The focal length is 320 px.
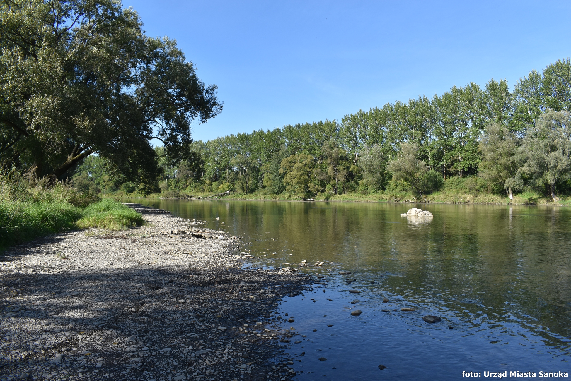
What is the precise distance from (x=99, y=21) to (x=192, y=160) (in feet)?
56.6

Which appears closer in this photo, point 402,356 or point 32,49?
point 402,356

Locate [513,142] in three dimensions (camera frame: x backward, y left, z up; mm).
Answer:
(-61625, -44111, 9204)

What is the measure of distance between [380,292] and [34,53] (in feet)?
110

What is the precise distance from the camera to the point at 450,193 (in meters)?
71.3

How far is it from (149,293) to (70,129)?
22700 millimetres

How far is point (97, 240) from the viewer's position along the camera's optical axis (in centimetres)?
1670

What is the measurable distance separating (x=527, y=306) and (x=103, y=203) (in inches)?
1164

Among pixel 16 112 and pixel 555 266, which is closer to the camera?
pixel 555 266

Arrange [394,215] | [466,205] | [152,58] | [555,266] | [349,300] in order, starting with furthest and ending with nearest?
[466,205]
[394,215]
[152,58]
[555,266]
[349,300]

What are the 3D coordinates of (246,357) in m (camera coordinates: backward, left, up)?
(-5.97, 0.74, -3.12)

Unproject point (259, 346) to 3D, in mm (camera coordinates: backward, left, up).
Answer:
(-6480, 524, -3158)

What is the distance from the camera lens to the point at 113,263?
12180mm

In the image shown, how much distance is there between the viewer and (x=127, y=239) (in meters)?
17.9

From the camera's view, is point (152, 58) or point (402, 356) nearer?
point (402, 356)

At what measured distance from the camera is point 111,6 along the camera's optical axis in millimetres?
29188

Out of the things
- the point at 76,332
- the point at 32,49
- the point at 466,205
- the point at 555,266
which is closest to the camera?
the point at 76,332

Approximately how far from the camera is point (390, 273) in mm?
12828

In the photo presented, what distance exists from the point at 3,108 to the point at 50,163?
685 centimetres

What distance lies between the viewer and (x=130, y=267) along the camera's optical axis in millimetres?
11797

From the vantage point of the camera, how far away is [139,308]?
25.5 ft

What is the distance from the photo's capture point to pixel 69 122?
25062 millimetres

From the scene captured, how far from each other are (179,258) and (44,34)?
81.3 feet
